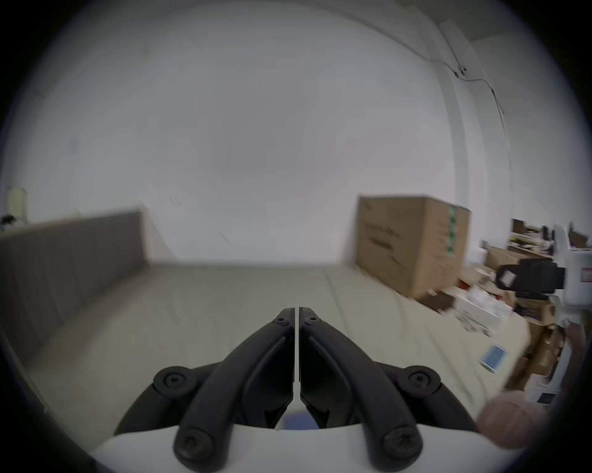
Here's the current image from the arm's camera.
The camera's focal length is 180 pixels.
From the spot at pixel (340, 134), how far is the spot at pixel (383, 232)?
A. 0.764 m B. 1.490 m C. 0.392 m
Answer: A
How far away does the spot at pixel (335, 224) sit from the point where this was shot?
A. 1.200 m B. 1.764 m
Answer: A
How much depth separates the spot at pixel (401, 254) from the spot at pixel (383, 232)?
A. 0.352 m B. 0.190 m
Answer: B
